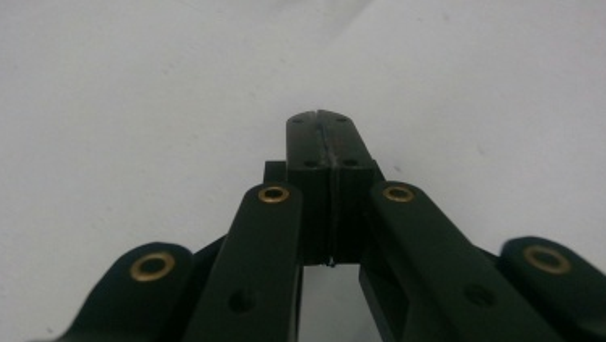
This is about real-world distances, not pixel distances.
Euclidean the spot at pixel (54, 300)–the spot at pixel (293, 242): 0.104 m.
Euclidean the spot at pixel (5, 321)–the spot at pixel (322, 58): 0.148 m.
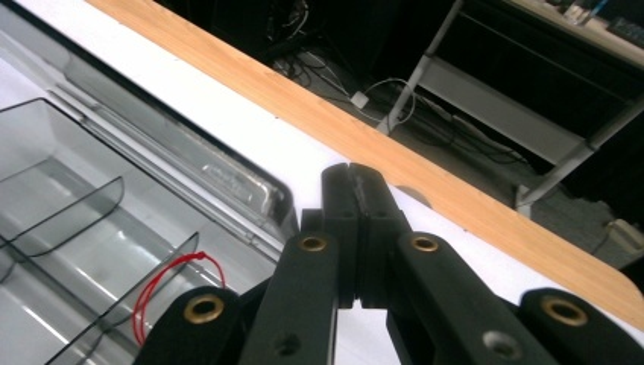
Euclidean the spot at pixel (618, 105)–the spot at pixel (615, 168): 0.491 m.
Euclidean the spot at pixel (388, 110)–the spot at pixel (179, 250): 1.660 m.
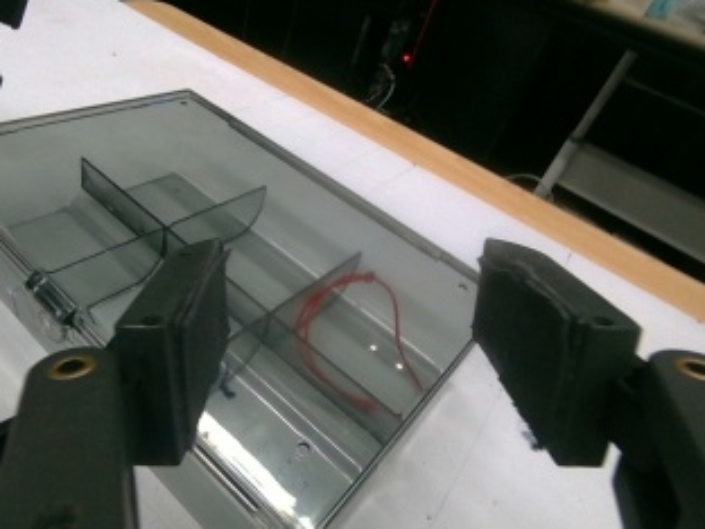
Euclidean the spot at pixel (599, 120)–the spot at pixel (170, 154): 1.468 m.
Euclidean the spot at pixel (10, 39)–the spot at pixel (649, 202): 1.587 m.
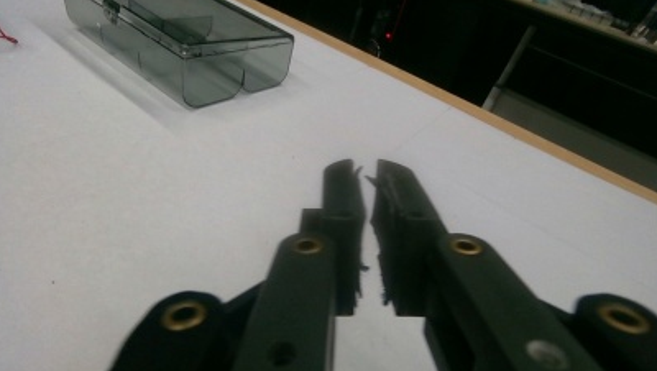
Euclidean the spot at pixel (36, 196)–the spot at pixel (124, 169): 0.044 m.
Euclidean the spot at pixel (329, 122)–the spot at pixel (64, 48): 0.244 m.
